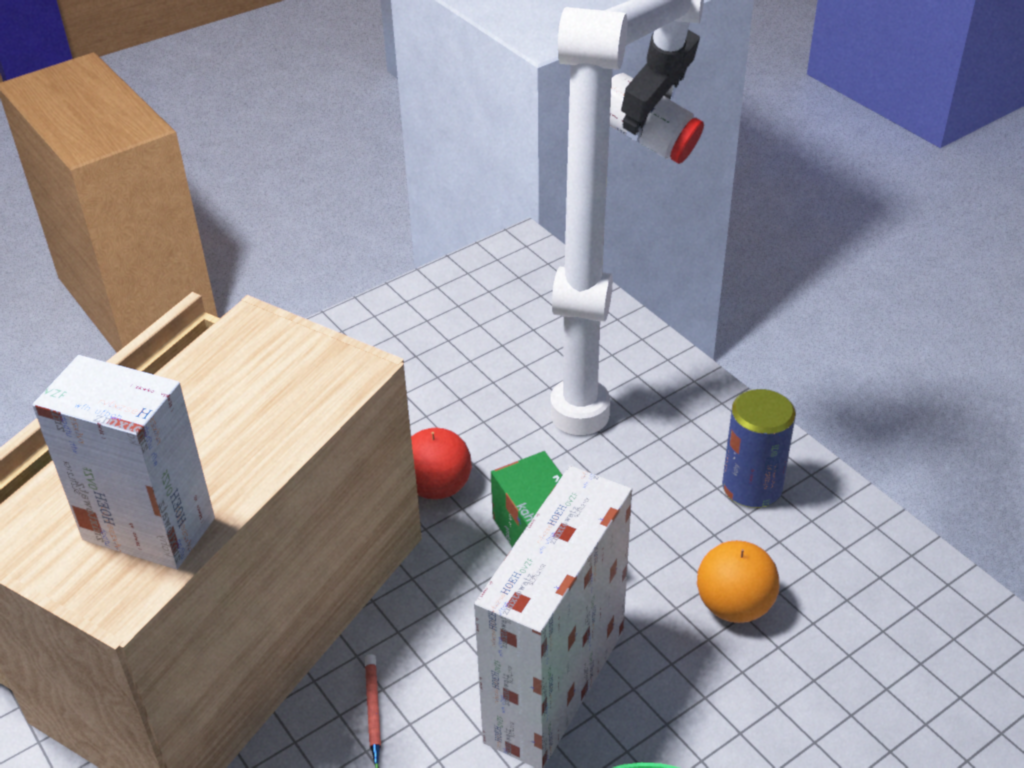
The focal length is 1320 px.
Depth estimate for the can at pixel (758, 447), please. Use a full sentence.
Measured from the camera, the can at pixel (758, 447) is 1.36 m away.
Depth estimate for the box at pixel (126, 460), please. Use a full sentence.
Measured from the camera, the box at pixel (126, 460) is 0.98 m away.
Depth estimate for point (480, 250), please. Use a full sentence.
Measured from the camera, point (480, 250) is 1.78 m away.
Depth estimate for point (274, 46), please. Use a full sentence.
Measured from the camera, point (274, 46) is 3.90 m away.
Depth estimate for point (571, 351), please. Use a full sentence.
Measured from the camera, point (571, 351) is 1.45 m away.
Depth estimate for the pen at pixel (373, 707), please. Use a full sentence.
Measured from the camera, the pen at pixel (373, 707) is 1.24 m away.
